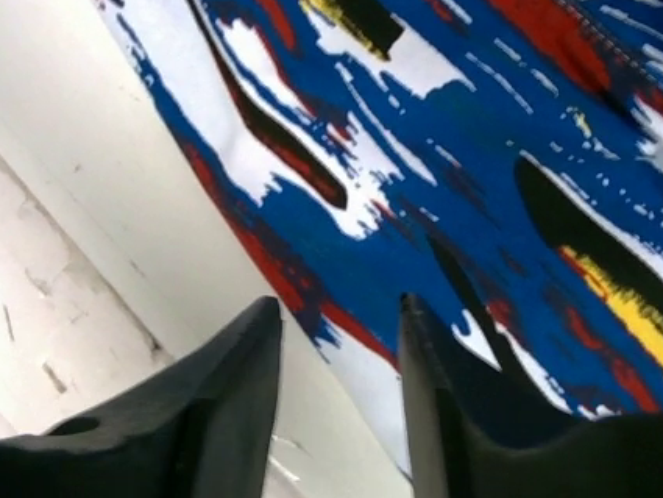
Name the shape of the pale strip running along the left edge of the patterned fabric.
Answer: Long, straight band
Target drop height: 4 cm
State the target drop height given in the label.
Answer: 4 cm
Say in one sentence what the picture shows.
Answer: The picture shows a gripper's dark fingers over a brightly patterned cloth beside a pale, worn surface.
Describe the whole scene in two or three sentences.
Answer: A piece of fabric with a bold, paint-like pattern in blue, white, red, black and yellow fills most of the view. It lies next to a pale, smooth strip, with a worn whitish surface in the lower left. Two dark gripper fingers reach in from the bottom edge.
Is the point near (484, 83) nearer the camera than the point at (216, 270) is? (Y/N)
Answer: Y
